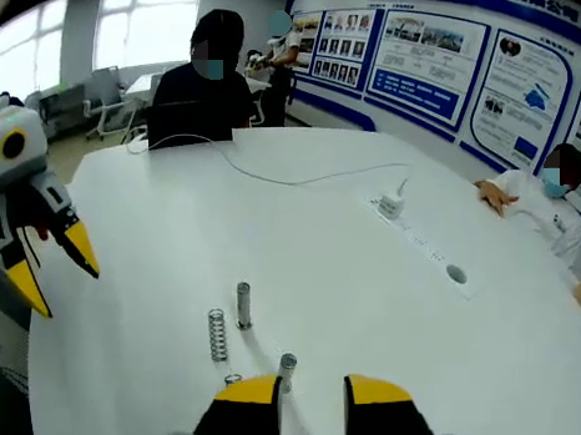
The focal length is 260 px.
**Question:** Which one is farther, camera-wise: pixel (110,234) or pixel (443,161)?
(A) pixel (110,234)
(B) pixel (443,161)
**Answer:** (B)

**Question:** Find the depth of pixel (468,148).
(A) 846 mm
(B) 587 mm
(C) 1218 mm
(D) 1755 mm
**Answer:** (D)

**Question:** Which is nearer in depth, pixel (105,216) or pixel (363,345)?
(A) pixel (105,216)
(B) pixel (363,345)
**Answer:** (B)

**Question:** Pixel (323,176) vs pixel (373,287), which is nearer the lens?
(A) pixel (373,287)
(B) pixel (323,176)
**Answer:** (A)

